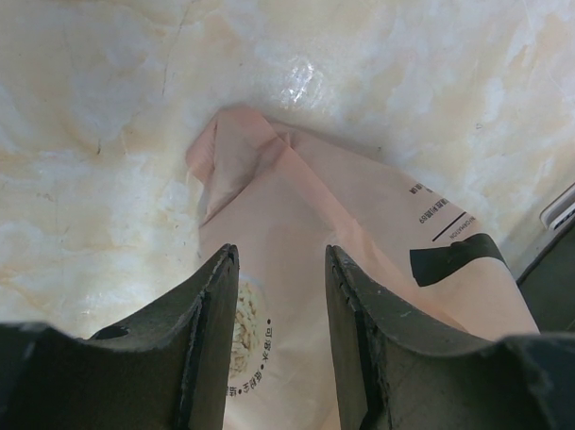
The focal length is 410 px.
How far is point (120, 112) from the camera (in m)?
0.168
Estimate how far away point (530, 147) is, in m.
0.254
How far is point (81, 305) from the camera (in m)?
0.209
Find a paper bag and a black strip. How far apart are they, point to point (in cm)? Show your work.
Paper bag: pixel (300, 196), depth ≈ 16.6 cm
Black strip: pixel (437, 262), depth ≈ 16.1 cm
Difference in the image plane ≈ 6.0 cm
Depth difference = 16.6 - 16.1 = 0.5 cm
Distance = √(difference in the image plane² + depth difference²) = √(6.0² + 0.5²) = 6.0 cm
